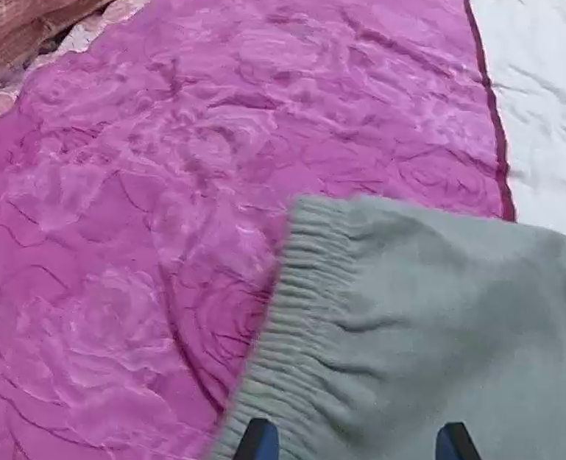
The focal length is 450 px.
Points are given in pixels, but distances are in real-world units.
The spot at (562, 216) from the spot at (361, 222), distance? 16.9cm
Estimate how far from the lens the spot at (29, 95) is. 33.7cm
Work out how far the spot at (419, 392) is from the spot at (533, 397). 4.8cm
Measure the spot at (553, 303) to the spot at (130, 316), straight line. 18.7cm
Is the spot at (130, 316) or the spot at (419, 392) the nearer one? The spot at (419, 392)
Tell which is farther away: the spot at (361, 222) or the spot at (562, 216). The spot at (562, 216)
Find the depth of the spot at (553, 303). 16.3cm
